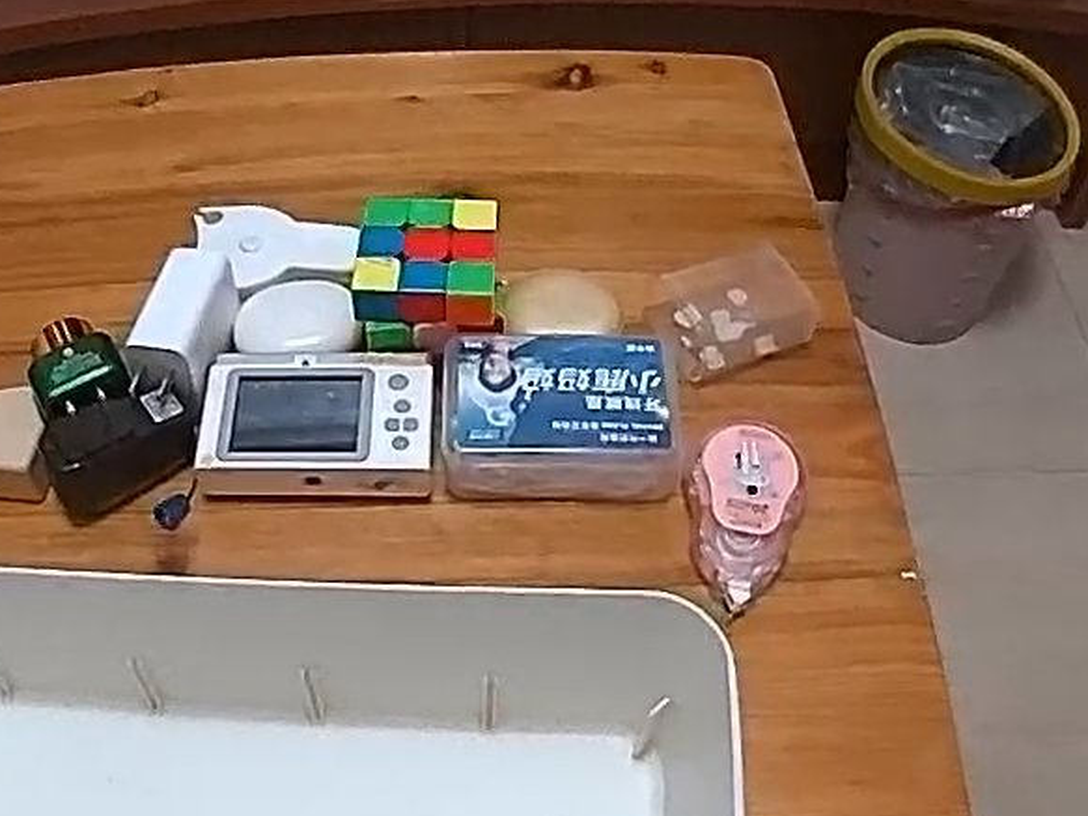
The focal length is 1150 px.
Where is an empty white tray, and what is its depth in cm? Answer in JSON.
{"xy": [706, 675], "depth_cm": 32.2}
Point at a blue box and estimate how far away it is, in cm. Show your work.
Location: (566, 413)
Edge pixels: (443, 416), (678, 416)
Span in the image = 678 − 443 = 235 px
True span ≈ 8.6 cm
Distance from the camera = focal length × true span / span in the image = 1150 × 8.6 / 235 = 42.1 cm
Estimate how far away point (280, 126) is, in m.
0.56
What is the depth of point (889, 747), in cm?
37.9
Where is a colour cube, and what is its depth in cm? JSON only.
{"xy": [430, 267], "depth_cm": 42.8}
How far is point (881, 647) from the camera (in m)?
0.40
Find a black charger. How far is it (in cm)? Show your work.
Location: (118, 441)
Edge pixels: (106, 333), (128, 504)
Span in the image = √((128 − 106)² + (504 − 333)²) = 172 px
True span ≈ 6.8 cm
Distance from the camera = focal length × true span / span in the image = 1150 × 6.8 / 172 = 45.5 cm
